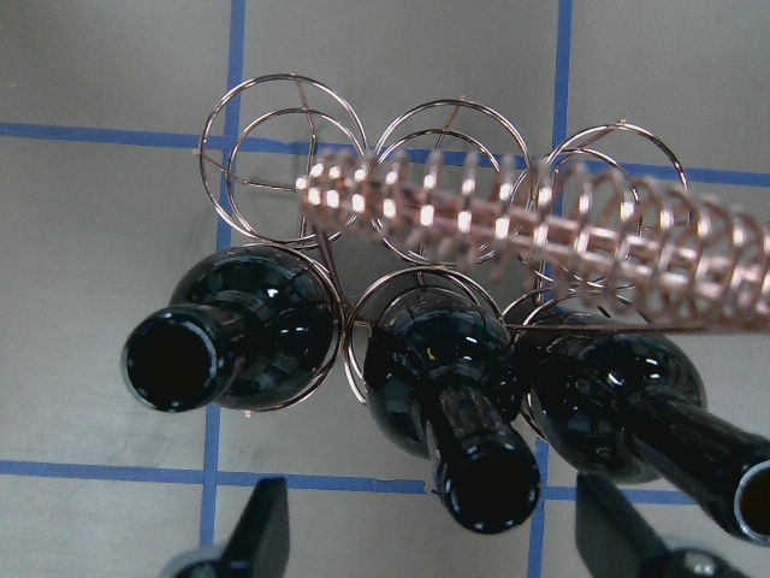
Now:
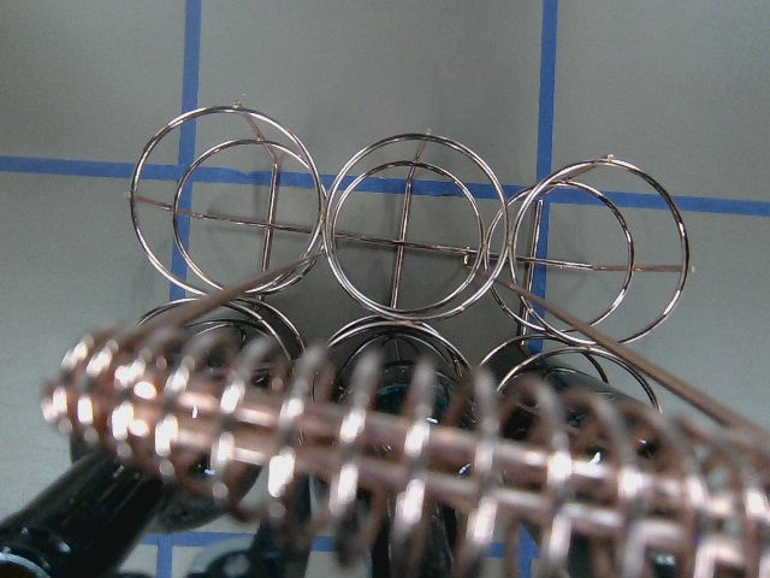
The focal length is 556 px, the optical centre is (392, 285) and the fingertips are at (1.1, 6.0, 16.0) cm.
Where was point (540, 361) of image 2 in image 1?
[555, 308]
